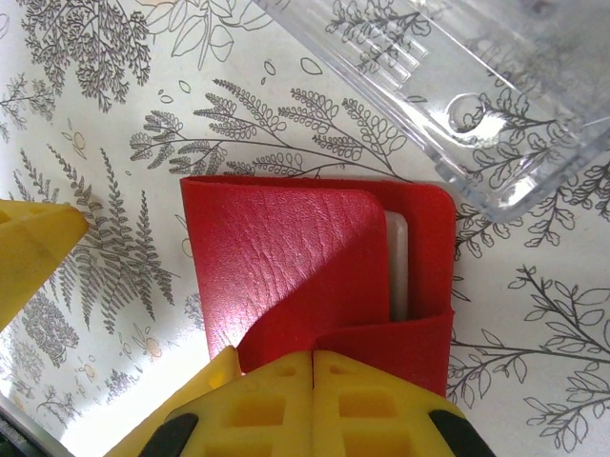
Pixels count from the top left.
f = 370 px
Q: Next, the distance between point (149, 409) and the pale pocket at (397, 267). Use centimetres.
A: Best guess: 17.6 centimetres.
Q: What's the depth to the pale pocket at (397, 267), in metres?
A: Approximately 0.091 metres.
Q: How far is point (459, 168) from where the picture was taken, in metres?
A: About 0.085 metres.
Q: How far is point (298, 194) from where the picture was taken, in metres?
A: That's 0.092 metres.
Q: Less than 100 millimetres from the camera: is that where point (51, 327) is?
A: No.
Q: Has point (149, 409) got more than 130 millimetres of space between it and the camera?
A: Yes.
